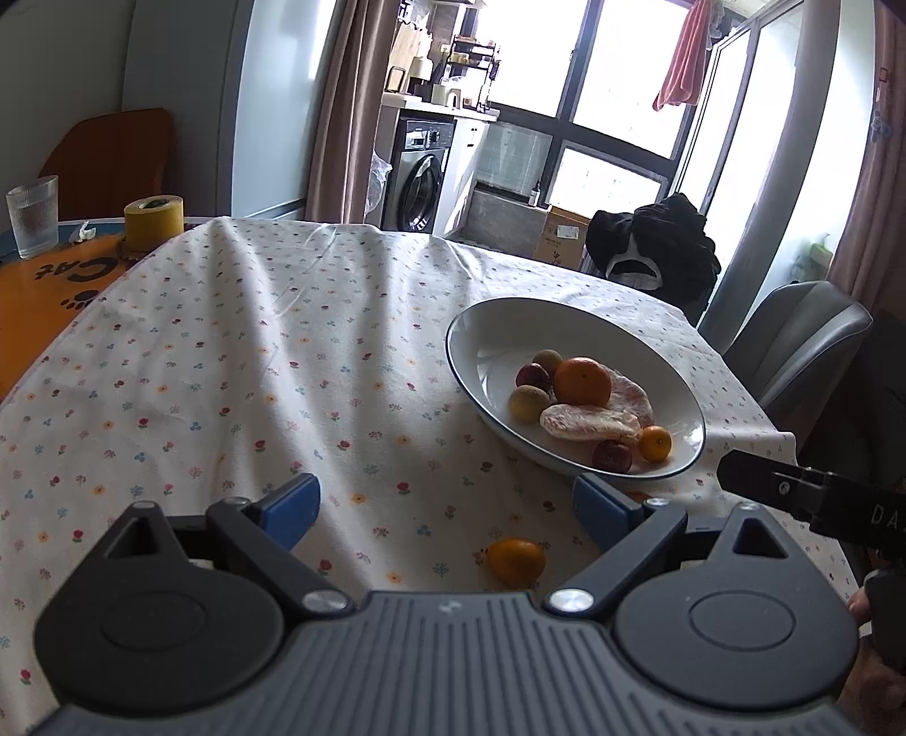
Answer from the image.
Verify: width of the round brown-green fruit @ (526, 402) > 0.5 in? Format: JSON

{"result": true}

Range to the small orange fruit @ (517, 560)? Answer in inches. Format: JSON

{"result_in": 7.3}

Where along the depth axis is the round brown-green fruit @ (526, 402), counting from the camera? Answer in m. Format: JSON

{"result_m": 0.275}

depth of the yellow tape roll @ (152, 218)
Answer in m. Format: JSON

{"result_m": 0.379}

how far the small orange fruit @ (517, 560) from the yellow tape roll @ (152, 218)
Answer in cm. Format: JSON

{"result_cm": 50.7}

